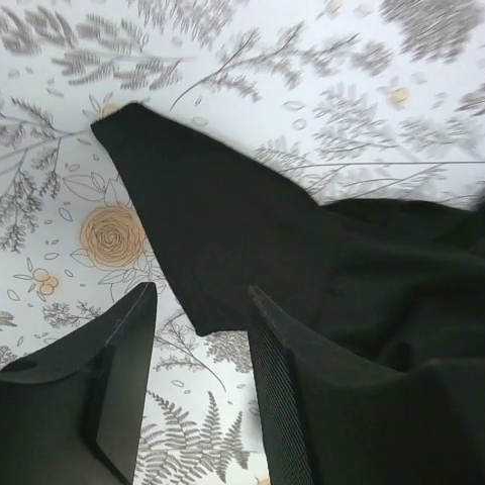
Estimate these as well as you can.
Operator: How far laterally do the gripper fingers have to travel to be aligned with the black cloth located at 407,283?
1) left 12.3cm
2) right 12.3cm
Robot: 2) right 12.3cm
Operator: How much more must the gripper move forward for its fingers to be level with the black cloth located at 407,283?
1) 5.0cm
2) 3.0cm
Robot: 1) 5.0cm
